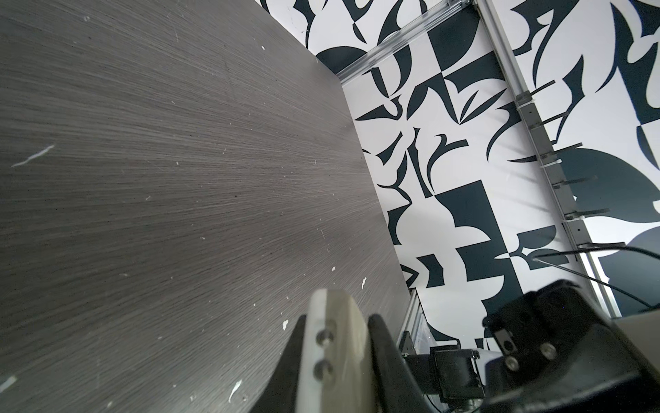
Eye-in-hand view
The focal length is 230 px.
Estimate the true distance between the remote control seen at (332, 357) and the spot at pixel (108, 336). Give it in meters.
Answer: Somewhere around 0.173 metres.
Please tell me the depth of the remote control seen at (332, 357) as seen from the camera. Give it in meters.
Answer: Approximately 0.062 metres.
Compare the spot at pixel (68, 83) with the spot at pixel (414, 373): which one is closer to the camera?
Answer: That would be the spot at pixel (414, 373).
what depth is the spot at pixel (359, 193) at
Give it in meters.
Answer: Looks like 0.611 metres.
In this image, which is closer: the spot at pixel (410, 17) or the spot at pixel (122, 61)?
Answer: The spot at pixel (122, 61) is closest.
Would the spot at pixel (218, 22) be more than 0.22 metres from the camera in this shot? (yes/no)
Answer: yes
